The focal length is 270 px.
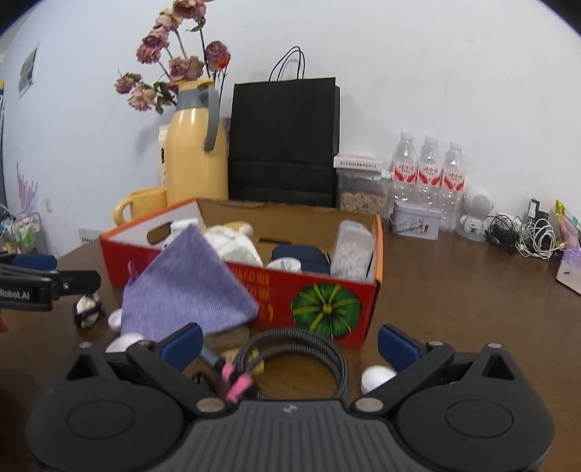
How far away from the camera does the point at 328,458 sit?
40 millimetres

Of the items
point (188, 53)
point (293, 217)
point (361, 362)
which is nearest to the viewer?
point (361, 362)

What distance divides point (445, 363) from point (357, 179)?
0.51m

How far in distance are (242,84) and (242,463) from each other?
0.69m

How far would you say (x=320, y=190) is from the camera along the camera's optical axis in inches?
22.64

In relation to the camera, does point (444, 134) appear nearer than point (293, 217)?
No

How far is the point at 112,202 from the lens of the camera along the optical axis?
917mm

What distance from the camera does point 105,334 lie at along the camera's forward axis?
0.22m

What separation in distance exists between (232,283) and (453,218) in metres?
0.59

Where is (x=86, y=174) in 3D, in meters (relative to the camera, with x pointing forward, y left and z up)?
(0.910, 0.924, 0.394)

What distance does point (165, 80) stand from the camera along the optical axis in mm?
655

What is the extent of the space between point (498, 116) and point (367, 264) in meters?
0.61

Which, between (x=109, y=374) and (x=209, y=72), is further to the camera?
(x=209, y=72)

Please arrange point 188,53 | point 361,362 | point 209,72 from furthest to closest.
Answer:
point 188,53 → point 209,72 → point 361,362

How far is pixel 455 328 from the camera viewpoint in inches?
9.97

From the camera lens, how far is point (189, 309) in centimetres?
24.9

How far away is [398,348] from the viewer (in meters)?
0.10

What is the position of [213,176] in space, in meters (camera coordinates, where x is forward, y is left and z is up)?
(0.511, 0.157, 0.173)

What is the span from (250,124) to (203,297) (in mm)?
480

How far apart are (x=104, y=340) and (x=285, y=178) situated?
492mm

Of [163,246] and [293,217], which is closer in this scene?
[163,246]

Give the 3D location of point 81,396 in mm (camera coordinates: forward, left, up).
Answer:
(46, 53, -34)

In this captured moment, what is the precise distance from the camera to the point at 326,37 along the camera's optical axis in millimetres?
513
